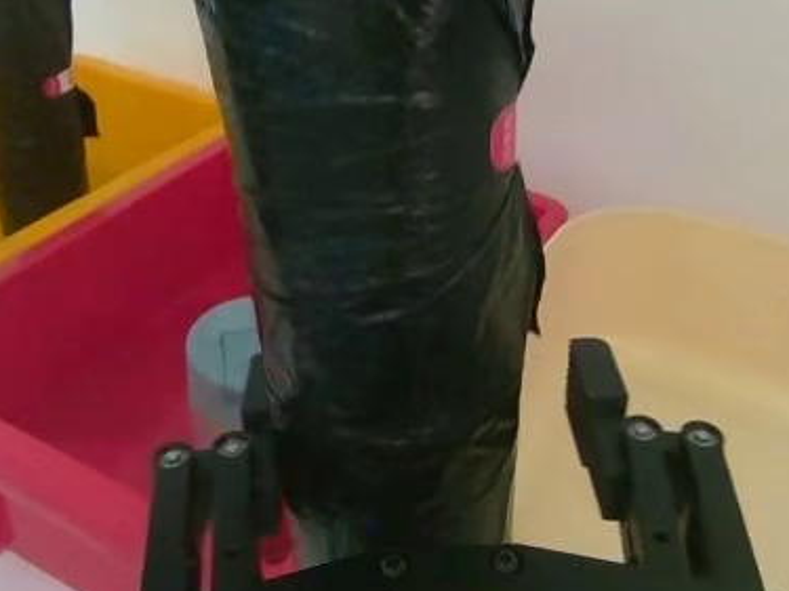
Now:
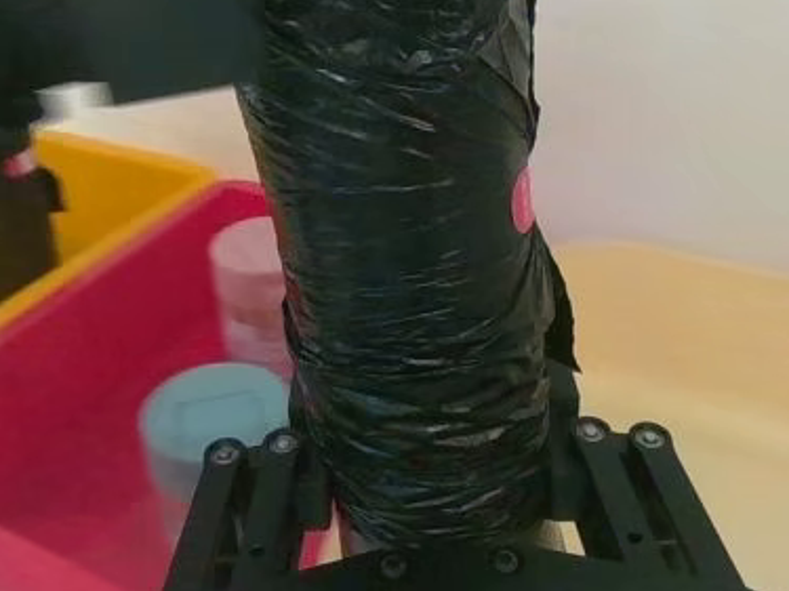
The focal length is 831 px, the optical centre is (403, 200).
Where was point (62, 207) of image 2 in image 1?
[96, 132]
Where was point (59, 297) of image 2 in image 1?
[96, 219]
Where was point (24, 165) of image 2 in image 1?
[61, 85]
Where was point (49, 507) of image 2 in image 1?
[75, 429]
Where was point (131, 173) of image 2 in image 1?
[168, 102]
